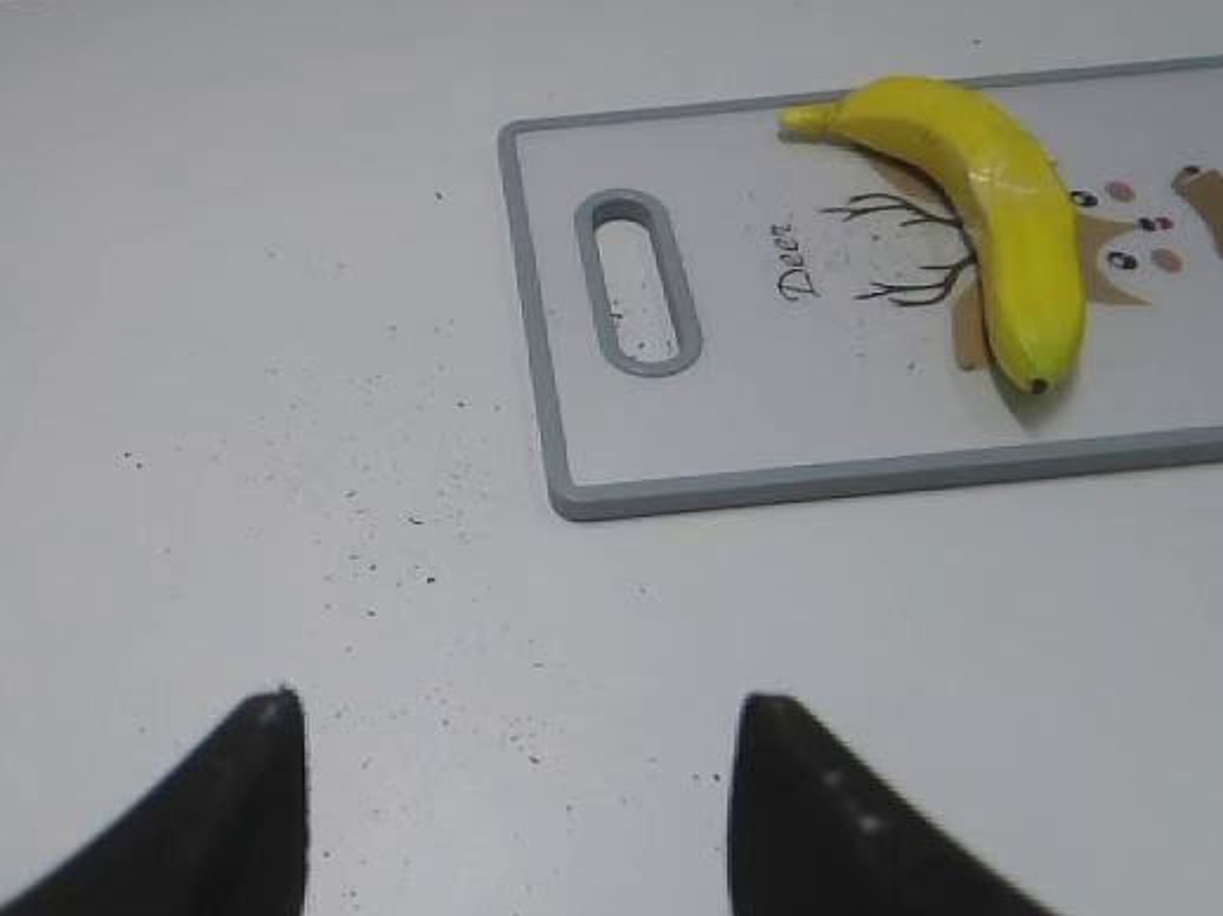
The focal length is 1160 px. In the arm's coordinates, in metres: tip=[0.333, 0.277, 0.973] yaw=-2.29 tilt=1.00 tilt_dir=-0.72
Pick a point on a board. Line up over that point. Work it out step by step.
Board: pixel (867, 470)
Spot straight below the gripper: below the image
Error right in the image: about 0.127 m
Error up in the image: about 0.199 m
Image right, in the arm's axes = (cos(yaw), sin(yaw)) = (cos(-2.29), sin(-2.29)) = (-0.659, -0.752)
Image up, in the arm's axes = (-sin(yaw), cos(yaw)) = (0.752, -0.659)
Move = error right * image right + error up * image up = 0.127 * (-0.659, -0.752) + 0.199 * (0.752, -0.659) = (0.066, -0.227) m
Goal = tip + move = (0.333, 0.277) + (0.066, -0.227) = (0.399, 0.050) m
Distance to move = sqrt(0.066^2 + (-0.227)^2) = 0.236 m
Lined up before moving (within 0.02 m)? 0.236 >= 0.02, so no
